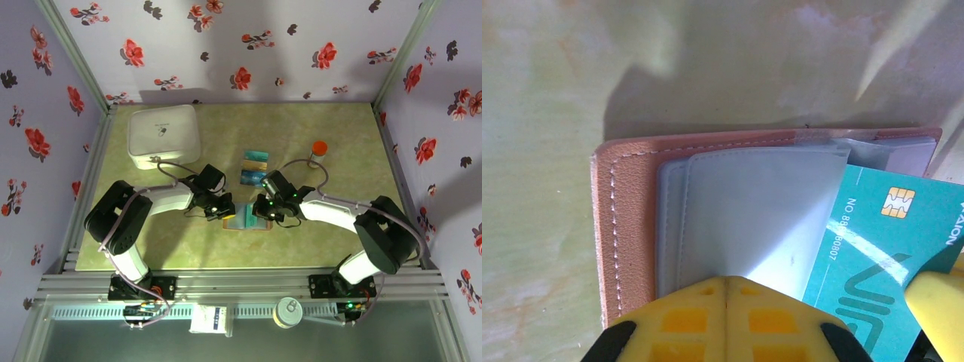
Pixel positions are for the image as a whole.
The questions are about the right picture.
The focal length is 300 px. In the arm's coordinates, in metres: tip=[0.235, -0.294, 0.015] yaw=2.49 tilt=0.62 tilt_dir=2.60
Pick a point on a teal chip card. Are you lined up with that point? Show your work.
Teal chip card: at (874, 248)
Going straight down, the gripper lands at: (726, 273)
Offset right in the picture ≈ 0.056 m
Offset up in the picture ≈ -0.004 m
Picture right, in the arm's axes = (cos(yaw), sin(yaw)) = (cos(2.49), sin(2.49)) = (-0.795, 0.606)
Picture up, in the arm's axes = (-sin(yaw), cos(yaw)) = (-0.606, -0.795)
Move = offset right × picture right + offset up × picture up = 0.056 × (-0.795, 0.606) + (-0.004) × (-0.606, -0.795) = (-0.042, 0.037) m
New position = tip + move = (0.235, -0.294) + (-0.042, 0.037) = (0.193, -0.257) m
Distance to move = √((-0.042)² + 0.037²) = 0.056 m
Lined up (within 0.02 m)? 0.056 ≥ 0.02, so no
